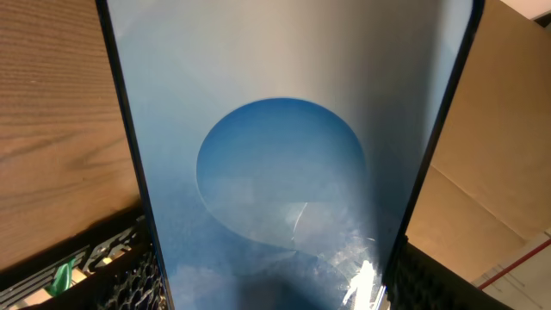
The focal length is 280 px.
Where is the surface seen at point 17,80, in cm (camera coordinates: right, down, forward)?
(-17.1, -4.9, 18.2)

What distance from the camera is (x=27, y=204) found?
0.27m

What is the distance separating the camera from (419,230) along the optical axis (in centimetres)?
85.5

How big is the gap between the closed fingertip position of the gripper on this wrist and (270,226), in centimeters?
1.9

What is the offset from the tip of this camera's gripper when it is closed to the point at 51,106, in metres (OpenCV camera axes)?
(-0.176, -0.072, 0.120)

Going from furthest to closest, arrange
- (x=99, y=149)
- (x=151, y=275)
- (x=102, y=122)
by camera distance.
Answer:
1. (x=99, y=149)
2. (x=102, y=122)
3. (x=151, y=275)

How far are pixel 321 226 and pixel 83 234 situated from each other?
17.00 inches

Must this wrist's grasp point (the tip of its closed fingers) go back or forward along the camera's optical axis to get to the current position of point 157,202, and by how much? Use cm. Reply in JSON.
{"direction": "back", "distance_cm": 1.8}

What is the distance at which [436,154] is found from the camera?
2.620 ft

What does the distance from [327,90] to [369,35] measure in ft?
0.05

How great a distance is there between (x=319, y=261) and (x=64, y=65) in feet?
0.74

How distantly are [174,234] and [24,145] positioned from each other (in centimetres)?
22.3

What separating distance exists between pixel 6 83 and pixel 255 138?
203mm

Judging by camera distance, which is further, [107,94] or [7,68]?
[107,94]

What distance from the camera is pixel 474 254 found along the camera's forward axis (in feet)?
2.64

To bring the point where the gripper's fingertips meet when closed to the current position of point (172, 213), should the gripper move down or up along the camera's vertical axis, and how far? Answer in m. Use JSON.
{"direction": "up", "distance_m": 0.017}

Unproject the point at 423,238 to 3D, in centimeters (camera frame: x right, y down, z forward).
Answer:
(44.8, 25.5, 85.6)

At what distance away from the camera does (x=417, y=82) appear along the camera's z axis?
0.211 feet

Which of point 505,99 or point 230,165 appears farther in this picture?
point 505,99

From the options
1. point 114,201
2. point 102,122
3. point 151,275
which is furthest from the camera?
point 114,201

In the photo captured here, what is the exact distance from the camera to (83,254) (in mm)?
396

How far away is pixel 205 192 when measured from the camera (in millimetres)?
77

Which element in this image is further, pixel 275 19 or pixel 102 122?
pixel 102 122

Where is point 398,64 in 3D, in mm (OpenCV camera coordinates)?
(27, -21, 63)

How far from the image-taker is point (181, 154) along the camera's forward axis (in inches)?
2.85

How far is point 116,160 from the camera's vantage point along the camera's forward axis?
0.34 meters

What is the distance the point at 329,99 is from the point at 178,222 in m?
0.05
